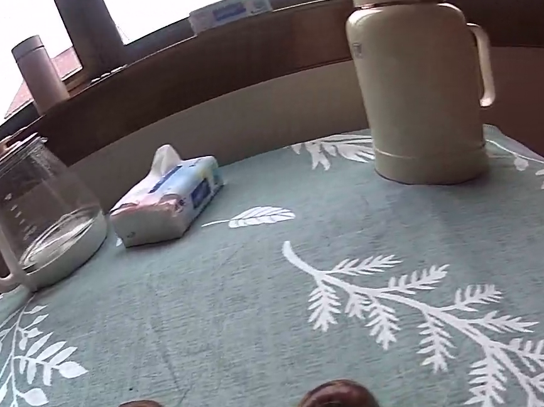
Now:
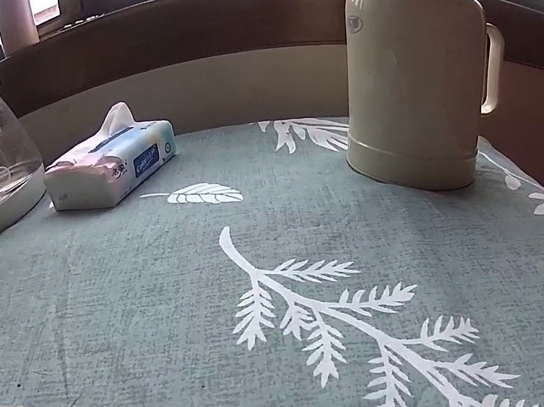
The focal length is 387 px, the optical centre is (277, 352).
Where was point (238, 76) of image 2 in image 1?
[263, 105]
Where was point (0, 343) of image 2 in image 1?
[105, 359]
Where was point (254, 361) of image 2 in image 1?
[330, 339]
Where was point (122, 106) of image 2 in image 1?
[168, 147]
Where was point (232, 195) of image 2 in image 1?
[284, 214]
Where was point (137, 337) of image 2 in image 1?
[231, 336]
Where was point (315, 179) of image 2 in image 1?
[352, 190]
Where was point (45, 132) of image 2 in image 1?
[96, 178]
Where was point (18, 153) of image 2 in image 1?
[77, 200]
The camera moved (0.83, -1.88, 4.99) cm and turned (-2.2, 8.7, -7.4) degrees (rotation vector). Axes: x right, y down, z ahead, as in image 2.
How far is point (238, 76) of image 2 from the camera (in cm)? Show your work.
Match in image 1: (263, 105)
Lens distortion: too large to triangulate
Estimated depth ~ 45.6 cm
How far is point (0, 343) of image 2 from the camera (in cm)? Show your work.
Match in image 1: (105, 359)
Lens distortion: too large to triangulate
Estimated depth ~ 20.9 cm
